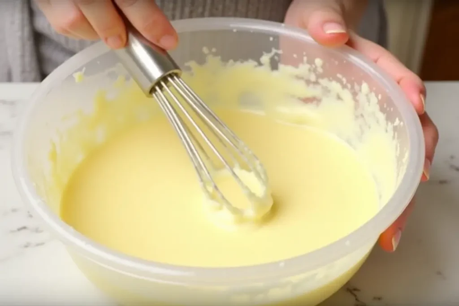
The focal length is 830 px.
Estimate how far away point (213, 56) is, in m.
0.66
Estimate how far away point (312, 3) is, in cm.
65.3
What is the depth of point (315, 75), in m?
0.64
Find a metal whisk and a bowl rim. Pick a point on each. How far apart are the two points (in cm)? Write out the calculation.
Metal whisk: at (192, 107), depth ≈ 55.8 cm
Bowl rim: at (246, 271), depth ≈ 45.5 cm
Offset in the image plane ≈ 10.2 cm
Depth offset = 55.8 - 45.5 = 10.3 cm
Total distance = √(offset in the image plane² + depth offset²) = √(10.2² + 10.3²) = 14.5 cm
